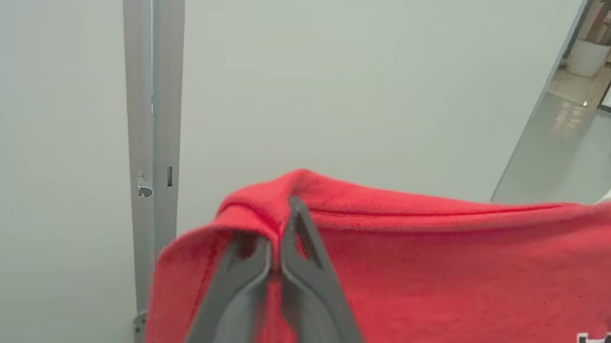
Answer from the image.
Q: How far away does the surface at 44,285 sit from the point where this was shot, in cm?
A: about 50.9 cm
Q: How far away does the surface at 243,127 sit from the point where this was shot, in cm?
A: about 59.9 cm
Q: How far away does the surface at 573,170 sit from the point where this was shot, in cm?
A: about 260.4 cm
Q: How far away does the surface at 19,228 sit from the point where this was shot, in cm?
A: about 45.5 cm
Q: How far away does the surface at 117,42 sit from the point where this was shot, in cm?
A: about 43.1 cm
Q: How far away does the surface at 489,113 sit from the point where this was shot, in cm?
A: about 96.9 cm
